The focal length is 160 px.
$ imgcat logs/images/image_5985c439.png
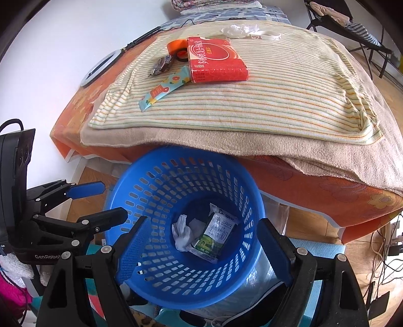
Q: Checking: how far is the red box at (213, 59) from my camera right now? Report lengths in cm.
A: About 18.6 centimetres.
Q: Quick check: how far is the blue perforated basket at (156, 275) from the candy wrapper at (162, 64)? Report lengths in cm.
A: About 39.8 centimetres apart.
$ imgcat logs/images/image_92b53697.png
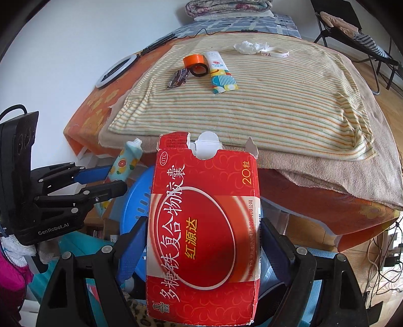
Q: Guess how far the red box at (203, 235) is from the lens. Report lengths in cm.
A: Close to 9.0 centimetres.
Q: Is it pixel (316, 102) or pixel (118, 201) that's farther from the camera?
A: I think pixel (118, 201).
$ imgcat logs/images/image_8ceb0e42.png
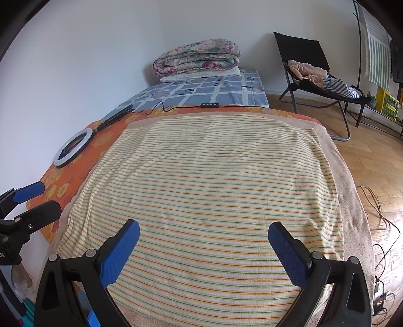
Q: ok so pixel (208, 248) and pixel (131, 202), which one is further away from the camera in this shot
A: Pixel (131, 202), it's more distant.
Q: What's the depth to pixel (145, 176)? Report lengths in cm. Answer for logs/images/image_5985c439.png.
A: 28.1 centimetres, roughly.
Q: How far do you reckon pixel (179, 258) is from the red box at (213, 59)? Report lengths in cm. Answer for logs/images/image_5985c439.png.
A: 42.4 centimetres
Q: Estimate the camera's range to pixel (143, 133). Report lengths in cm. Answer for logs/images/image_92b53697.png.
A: Around 25.5 centimetres.
